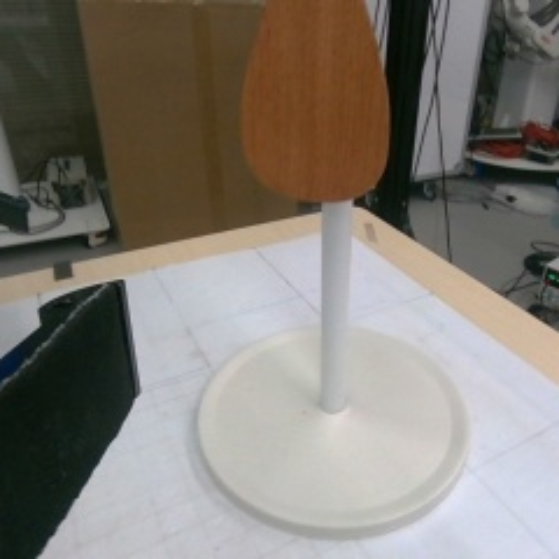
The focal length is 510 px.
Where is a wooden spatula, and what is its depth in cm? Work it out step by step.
Location: (315, 108)
Endpoints: (243, 101), (387, 101)
Size in pixels = 387 − 243 = 144 px
Real size ≈ 7.0 cm
Distance from the camera = focal length × real size / size in pixels = 510 × 7.0 / 144 = 24.8 cm
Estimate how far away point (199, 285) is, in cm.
57.0
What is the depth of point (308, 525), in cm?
30.6
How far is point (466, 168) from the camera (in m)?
2.87
